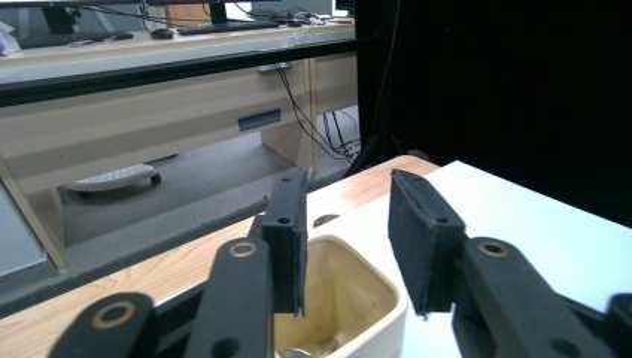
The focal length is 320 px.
Question: Can you tell how far point (21, 146) is from the camera? Tell me briefly.
Answer: Point (21, 146) sits about 102.7 cm away.

Question: Can you tell how far point (571, 270) is from the camera? Tell me briefly.
Answer: Point (571, 270) sits about 32.2 cm away.

Question: Can you tell how far point (579, 157) is from the camera? Tell me briefly.
Answer: Point (579, 157) sits about 100.4 cm away.

Question: Can you tell how far point (131, 109) is from the camera? Tell me briefly.
Answer: Point (131, 109) sits about 116.0 cm away.

Question: Can you tell how far point (324, 303) is from the camera? Tell me briefly.
Answer: Point (324, 303) sits about 24.5 cm away.

Question: Can you tell how far point (389, 76) is from the camera? Tell me briefly.
Answer: Point (389, 76) sits about 129.2 cm away.

Question: How far into the scene is point (221, 194), counting from the camera? Tell me briefly.
Answer: Close to 165.6 cm.

